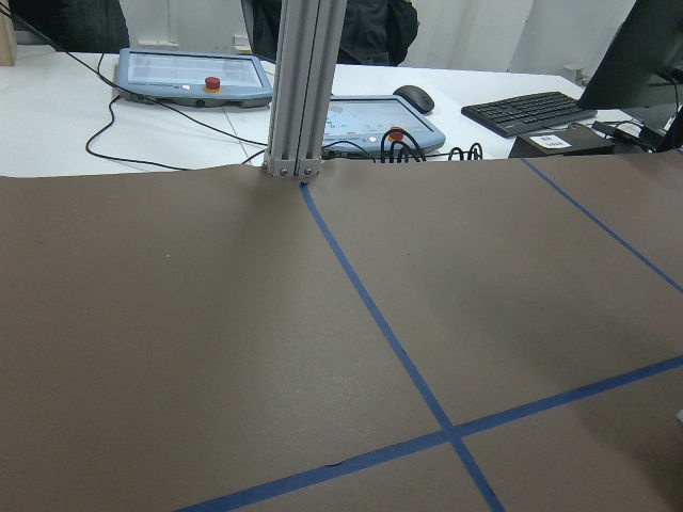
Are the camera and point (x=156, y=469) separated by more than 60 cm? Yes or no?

no

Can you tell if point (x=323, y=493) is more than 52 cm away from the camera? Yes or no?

no

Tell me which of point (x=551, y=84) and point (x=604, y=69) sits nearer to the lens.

point (x=604, y=69)

